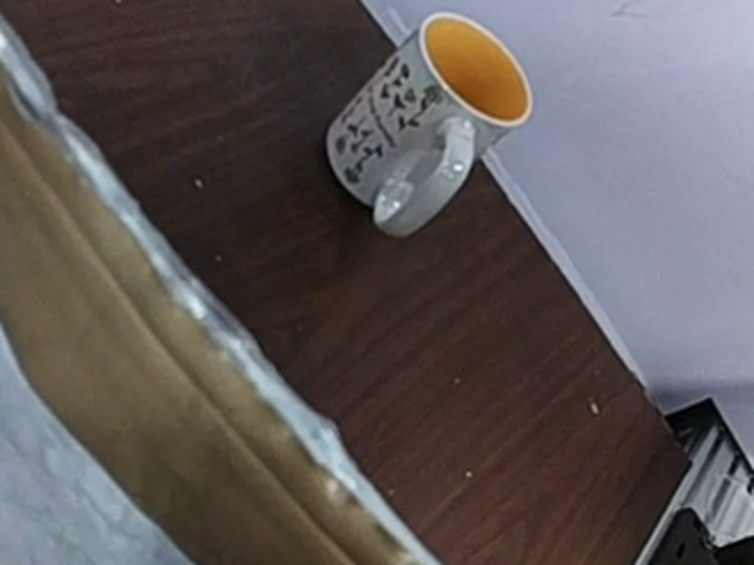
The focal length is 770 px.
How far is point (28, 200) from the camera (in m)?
0.08
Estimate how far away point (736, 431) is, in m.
0.67
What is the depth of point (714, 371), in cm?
65.5
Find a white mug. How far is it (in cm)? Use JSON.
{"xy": [428, 76], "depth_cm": 43.4}
